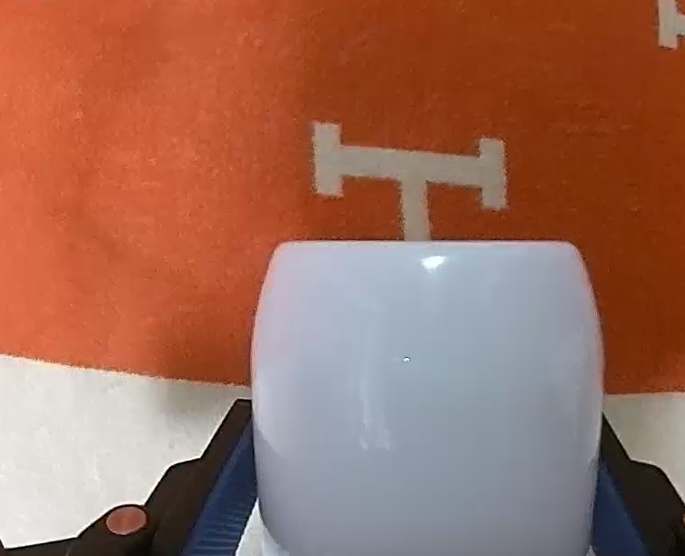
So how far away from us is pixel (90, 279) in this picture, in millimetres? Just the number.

132

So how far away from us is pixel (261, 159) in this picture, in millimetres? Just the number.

130

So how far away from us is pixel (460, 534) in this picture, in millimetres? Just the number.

80

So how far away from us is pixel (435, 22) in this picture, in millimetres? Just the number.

127

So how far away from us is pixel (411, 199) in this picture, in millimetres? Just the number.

131

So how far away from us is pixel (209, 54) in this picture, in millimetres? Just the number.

128

